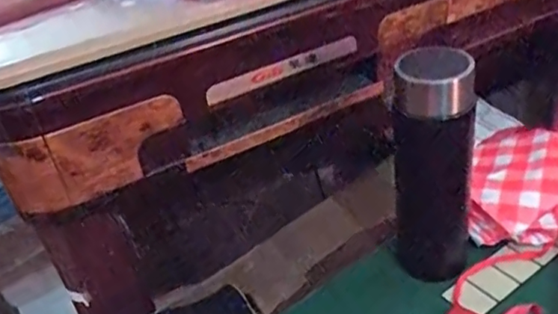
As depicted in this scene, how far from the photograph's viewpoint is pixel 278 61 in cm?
46.8

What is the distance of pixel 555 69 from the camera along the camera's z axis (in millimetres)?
694

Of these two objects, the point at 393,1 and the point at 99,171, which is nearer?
the point at 99,171

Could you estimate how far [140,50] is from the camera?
1.350 ft

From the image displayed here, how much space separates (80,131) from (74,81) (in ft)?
0.12

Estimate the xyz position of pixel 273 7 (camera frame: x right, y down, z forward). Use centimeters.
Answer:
(-0.4, -11.7, 44.5)

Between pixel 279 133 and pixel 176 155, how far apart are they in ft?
0.32

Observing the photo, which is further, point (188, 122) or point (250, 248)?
point (250, 248)

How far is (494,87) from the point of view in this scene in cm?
70.8

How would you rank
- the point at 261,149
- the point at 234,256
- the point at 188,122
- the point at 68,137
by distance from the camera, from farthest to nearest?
the point at 234,256 > the point at 261,149 > the point at 188,122 > the point at 68,137

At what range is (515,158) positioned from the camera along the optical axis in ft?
1.91

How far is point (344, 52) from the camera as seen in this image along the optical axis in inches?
19.68

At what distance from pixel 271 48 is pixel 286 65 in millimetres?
25

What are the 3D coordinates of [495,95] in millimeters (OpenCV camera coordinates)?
(272, -78, 716)

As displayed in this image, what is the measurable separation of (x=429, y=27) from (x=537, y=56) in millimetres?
225

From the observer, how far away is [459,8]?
54.5 cm

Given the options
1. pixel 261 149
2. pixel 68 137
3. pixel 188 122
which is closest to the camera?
pixel 68 137

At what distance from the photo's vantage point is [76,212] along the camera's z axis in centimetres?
45.5

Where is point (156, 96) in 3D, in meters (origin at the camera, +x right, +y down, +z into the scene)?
(-0.091, -0.045, 0.424)

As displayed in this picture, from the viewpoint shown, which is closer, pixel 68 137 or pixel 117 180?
pixel 68 137

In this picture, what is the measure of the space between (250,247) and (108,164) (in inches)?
7.48

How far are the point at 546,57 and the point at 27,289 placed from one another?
1.19 meters

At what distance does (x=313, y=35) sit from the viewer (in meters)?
0.47
